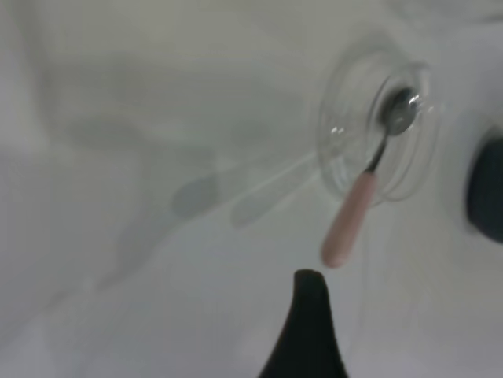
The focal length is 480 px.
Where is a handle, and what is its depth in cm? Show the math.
Position in the image: (338, 244)
Edges: (338, 214), (361, 224)
Apparent span = √((361 − 338)² + (224 − 214)²) = 25 px
Actual span ≈ 1.0 cm
Depth = focal length × actual span / apparent span = 480 × 1.0 / 25 = 19.2 cm
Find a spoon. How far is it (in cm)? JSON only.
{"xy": [398, 112], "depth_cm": 29.0}
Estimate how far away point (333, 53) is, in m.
0.243
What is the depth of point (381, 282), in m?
0.324
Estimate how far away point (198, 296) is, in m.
0.214
